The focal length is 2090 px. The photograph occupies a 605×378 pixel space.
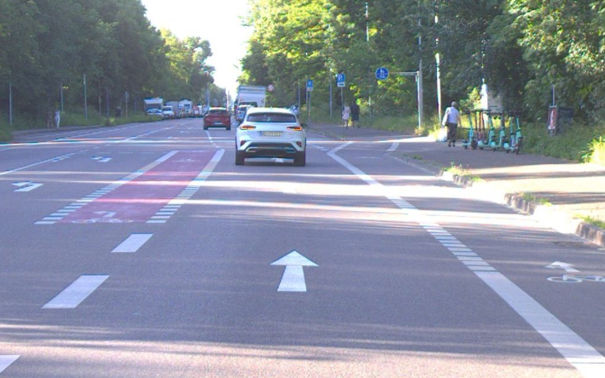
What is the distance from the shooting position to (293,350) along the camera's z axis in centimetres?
1312

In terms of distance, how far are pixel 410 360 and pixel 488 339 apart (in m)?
1.25

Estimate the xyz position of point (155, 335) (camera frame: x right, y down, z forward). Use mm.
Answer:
(-972, 965, 13838)

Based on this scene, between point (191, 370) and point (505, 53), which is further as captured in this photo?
point (505, 53)

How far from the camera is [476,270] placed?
66.0ft

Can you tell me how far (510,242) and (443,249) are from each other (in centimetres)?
209

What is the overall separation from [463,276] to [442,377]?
23.9 feet

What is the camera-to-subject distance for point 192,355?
41.9ft

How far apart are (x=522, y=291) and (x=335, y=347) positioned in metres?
4.80

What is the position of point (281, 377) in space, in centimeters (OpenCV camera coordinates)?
(-12, 105, 1179)

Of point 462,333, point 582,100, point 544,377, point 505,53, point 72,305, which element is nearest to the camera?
point 544,377

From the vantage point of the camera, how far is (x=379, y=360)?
497 inches

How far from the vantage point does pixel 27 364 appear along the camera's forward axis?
1235 cm

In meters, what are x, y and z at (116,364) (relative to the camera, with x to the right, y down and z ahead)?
(-1.10, 1.03, 12.38)

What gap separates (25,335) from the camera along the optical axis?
45.6 feet

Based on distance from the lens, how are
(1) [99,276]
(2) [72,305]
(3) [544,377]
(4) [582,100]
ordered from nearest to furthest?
(3) [544,377] < (2) [72,305] < (1) [99,276] < (4) [582,100]

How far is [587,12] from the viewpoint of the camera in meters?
50.7

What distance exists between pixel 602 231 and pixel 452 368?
14356mm

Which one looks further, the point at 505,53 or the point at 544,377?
the point at 505,53

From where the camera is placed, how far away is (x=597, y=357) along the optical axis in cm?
1320

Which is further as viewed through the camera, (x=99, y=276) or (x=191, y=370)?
(x=99, y=276)

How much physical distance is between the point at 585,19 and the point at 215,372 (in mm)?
40574

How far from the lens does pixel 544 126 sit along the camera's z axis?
63.5m
